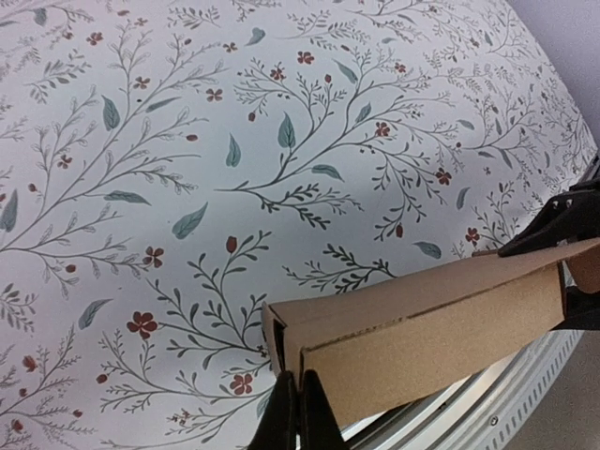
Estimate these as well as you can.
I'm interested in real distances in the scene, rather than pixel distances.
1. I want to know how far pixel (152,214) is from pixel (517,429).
around 16.3 inches
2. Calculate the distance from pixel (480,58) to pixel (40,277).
around 21.0 inches
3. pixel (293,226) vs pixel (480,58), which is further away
pixel (480,58)
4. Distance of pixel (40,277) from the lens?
around 6.8 inches
